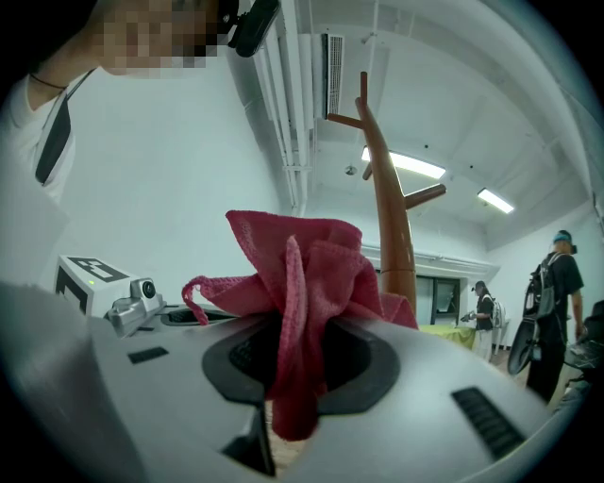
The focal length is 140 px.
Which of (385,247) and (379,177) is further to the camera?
(379,177)

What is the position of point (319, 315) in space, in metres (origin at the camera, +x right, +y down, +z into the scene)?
(0.013, 0.051, 0.087)

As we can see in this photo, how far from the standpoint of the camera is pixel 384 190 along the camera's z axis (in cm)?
14.6

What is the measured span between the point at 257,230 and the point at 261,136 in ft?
6.978

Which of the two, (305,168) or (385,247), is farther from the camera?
(305,168)

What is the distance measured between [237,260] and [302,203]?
1564 millimetres

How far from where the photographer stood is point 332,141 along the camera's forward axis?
1866 mm

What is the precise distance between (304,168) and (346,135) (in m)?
0.817

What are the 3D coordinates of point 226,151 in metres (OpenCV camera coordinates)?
(-0.675, -0.812, 1.109)

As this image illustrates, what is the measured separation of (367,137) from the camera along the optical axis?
0.203 m

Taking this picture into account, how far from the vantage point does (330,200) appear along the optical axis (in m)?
2.965

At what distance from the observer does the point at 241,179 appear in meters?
1.420

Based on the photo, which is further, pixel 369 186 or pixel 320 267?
pixel 369 186

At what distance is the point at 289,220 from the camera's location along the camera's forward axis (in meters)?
0.105

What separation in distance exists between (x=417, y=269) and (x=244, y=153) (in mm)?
3501

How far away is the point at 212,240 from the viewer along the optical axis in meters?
1.153

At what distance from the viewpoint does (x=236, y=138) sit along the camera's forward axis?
1.182 meters
